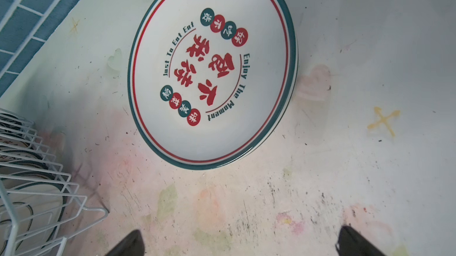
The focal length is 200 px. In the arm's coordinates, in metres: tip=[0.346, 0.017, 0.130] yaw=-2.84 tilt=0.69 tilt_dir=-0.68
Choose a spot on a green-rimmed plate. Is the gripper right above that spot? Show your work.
Green-rimmed plate: pixel (212, 66)
Where the gripper would land: (285, 189)
Offset right in the picture ≈ -0.073 m
Offset up in the picture ≈ 0.123 m
Picture right, in the arm's axes = (cos(yaw), sin(yaw)) = (cos(-2.84), sin(-2.84)) = (-0.955, -0.297)
Picture up, in the arm's axes = (-sin(yaw), cos(yaw)) = (0.297, -0.955)
Move = offset right * picture right + offset up * picture up = -0.073 * (-0.955, -0.297) + 0.123 * (0.297, -0.955) = (0.106, -0.096) m
New position = tip + move = (0.346, 0.017) + (0.106, -0.096) = (0.452, -0.079) m
Distance to move = sqrt(0.106^2 + (-0.096)^2) = 0.143 m
Lined up (within 0.02 m)? 0.143 >= 0.02, so no
